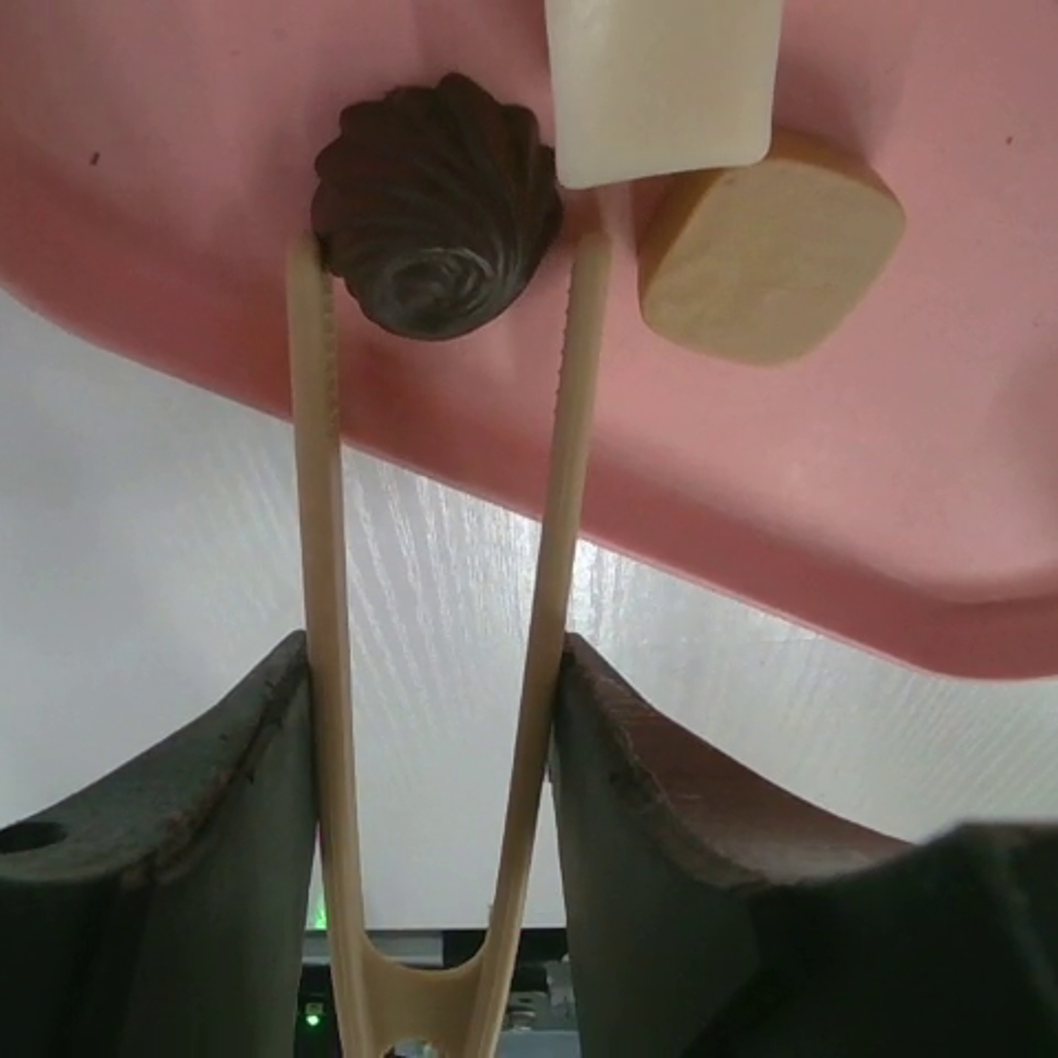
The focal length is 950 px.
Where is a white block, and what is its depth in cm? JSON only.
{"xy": [664, 65], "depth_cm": 8.8}
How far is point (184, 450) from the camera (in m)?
0.16
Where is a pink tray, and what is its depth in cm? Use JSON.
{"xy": [1048, 474], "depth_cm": 15.4}
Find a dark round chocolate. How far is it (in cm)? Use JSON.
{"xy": [437, 208], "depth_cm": 10.5}
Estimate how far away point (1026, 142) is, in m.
0.11
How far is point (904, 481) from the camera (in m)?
0.16
